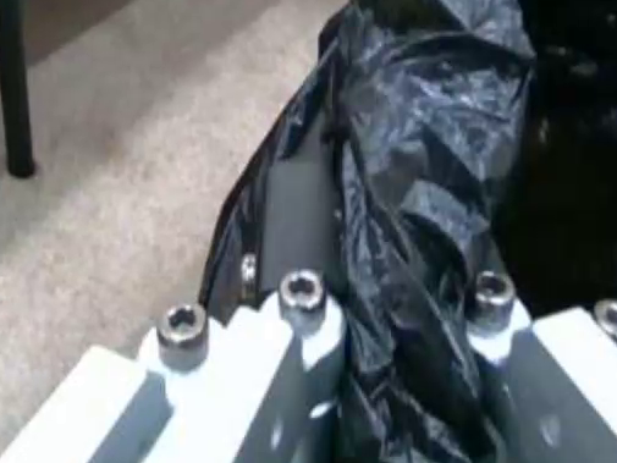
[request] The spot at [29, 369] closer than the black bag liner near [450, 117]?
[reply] no
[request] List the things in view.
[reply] Black plastic bag, white and grey gripper parts, metal bolts, beige floor, dark leg.
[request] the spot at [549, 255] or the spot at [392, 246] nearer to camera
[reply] the spot at [392, 246]
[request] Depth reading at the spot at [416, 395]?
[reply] 9.3 cm
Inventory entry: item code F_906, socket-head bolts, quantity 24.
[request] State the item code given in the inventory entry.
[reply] The item code is F_906.
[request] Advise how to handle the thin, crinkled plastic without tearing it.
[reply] Grip gently and pull slowly.
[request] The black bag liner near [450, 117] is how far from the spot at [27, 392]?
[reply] 45.4 cm
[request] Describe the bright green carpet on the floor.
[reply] The floor is beige, not green.
